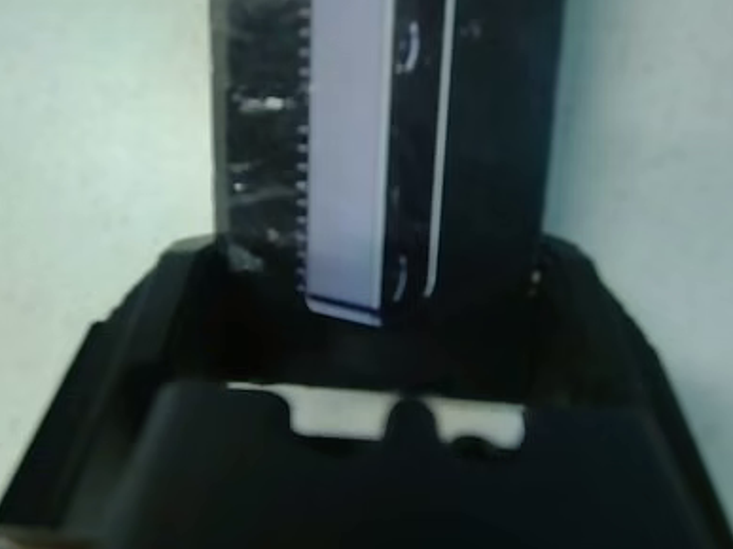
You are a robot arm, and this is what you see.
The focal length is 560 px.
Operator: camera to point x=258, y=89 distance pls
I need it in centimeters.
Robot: Roughly 9.7 centimeters.
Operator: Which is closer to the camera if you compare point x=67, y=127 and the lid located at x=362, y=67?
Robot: The lid located at x=362, y=67, by the look of it.
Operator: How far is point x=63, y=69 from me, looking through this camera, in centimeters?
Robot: Close to 13.5 centimeters.
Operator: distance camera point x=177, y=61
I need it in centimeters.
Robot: The depth is 13.4 centimeters.
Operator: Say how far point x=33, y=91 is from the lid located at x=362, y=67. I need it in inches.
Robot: It's about 3.6 inches.
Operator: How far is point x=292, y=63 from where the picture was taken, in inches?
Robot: Around 3.7 inches.
